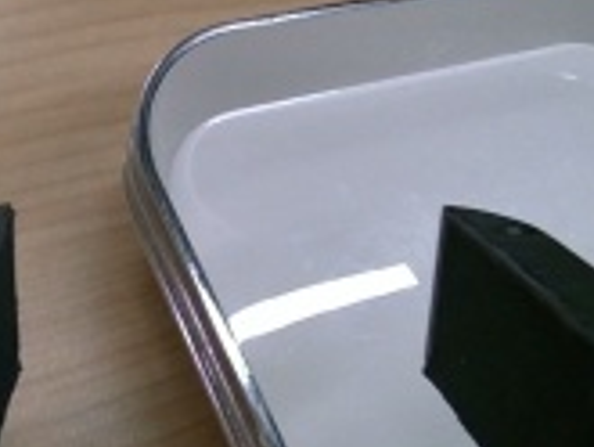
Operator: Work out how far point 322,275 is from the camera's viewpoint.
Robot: Point 322,275 sits about 0.159 metres away.
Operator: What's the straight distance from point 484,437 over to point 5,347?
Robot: approx 0.057 metres
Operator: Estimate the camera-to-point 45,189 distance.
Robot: About 0.150 metres from the camera.
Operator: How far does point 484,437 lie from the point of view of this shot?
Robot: Its depth is about 0.094 metres.
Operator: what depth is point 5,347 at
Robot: 0.090 metres, roughly.
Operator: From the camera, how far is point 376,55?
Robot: It's 0.178 metres away.
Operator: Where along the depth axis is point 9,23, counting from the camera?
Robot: Somewhere near 0.169 metres.
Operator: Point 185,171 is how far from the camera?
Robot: That's 0.161 metres.
